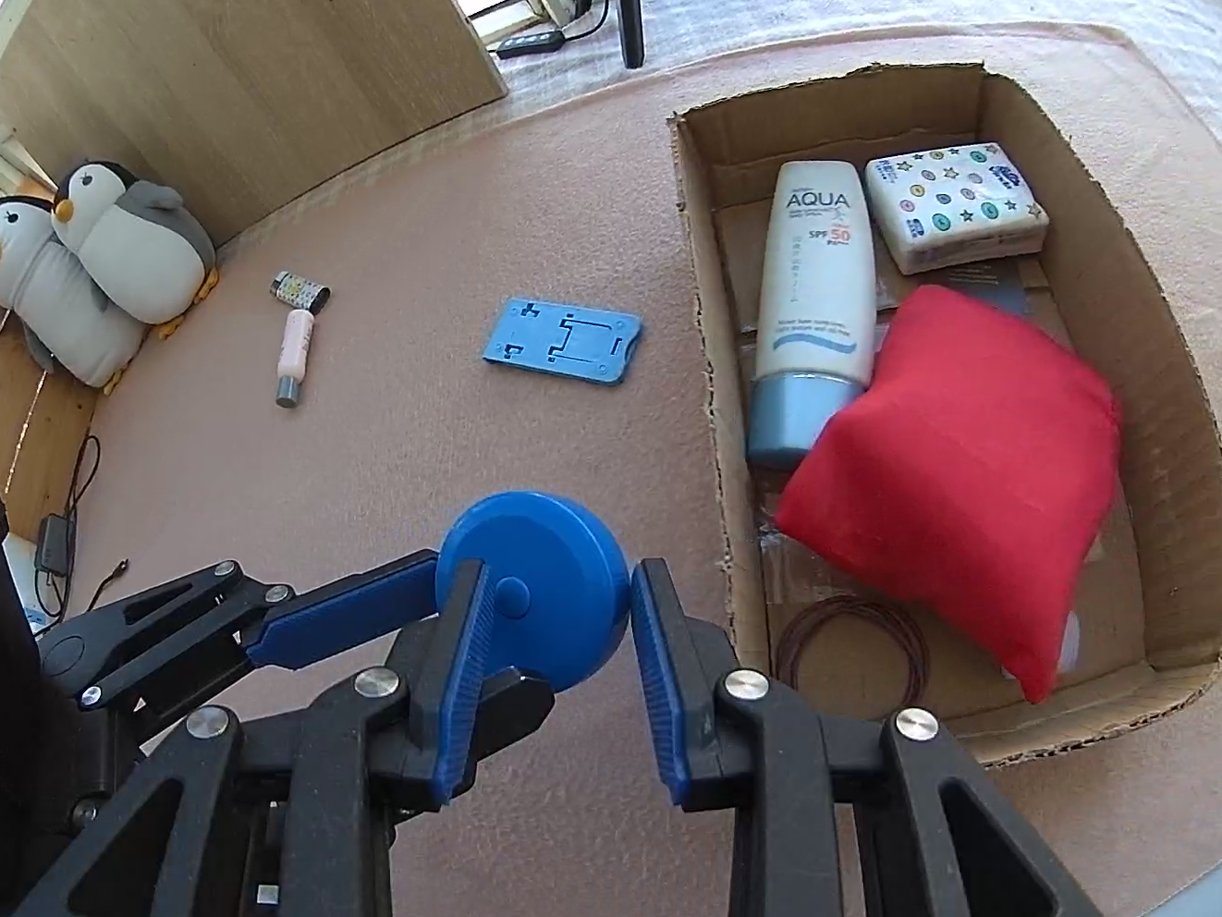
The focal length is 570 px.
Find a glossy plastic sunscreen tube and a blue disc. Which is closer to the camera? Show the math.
Glossy plastic sunscreen tube: at (815, 324), depth ~ 18.7 cm
Blue disc: at (558, 569), depth ~ 10.8 cm
Compare the depths: 10.8 < 18.7
Closer to the camera: blue disc
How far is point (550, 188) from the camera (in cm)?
33.1
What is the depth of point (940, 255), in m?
0.19
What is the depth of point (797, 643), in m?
0.17
